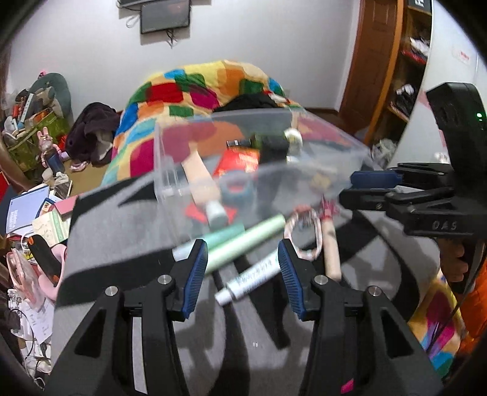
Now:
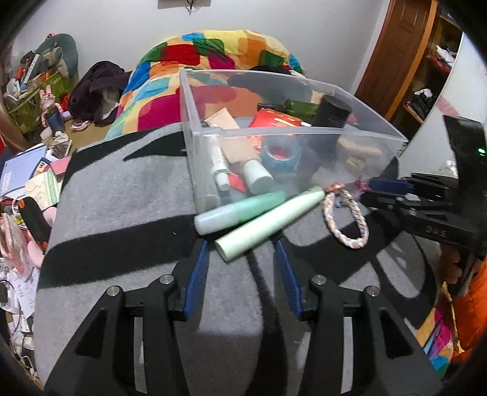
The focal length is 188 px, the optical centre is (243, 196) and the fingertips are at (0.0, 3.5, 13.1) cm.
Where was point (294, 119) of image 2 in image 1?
[256, 152]
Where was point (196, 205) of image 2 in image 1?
[174, 240]
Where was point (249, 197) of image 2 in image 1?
[211, 231]
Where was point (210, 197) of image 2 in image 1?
[182, 234]
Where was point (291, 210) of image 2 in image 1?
[250, 237]
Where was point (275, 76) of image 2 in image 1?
[242, 114]
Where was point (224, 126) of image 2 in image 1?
[192, 173]
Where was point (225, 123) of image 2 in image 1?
[196, 167]
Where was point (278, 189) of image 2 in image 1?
[237, 222]
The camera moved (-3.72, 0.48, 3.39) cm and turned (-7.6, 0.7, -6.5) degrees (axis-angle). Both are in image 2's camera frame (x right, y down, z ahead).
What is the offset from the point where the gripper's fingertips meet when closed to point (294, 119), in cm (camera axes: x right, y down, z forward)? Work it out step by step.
Match in image 1: (256, 152)
Lens distortion: too large to triangulate
Depth by eye ≈ 21.1 cm
Right of the camera ≈ 6.2 cm
Down from the camera ≈ -9.5 cm
From the fingertips = (right, down, depth) - fingertips = (6.2, -9.5, 21.1) - (0.0, 3.5, 13.1) = (6.2, -13.0, 8.0) cm
Between the fingers? no
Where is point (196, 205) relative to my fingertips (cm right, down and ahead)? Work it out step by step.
Match in image 1: (174, 240)
Lens distortion: too large to triangulate
Depth by eye ≈ 13.9 cm
Right of the camera = (x - centre x) * depth / focal length = (196 - 243) * 13.9 / 188 = -3.5 cm
Down from the camera = (y - centre y) * depth / focal length = (205 - 196) * 13.9 / 188 = 0.7 cm
From the fingertips = (right, down, depth) - fingertips = (-3.5, 0.7, 13.9) - (0.0, 3.5, 13.1) = (-3.5, -2.8, 0.8) cm
Between the fingers? no
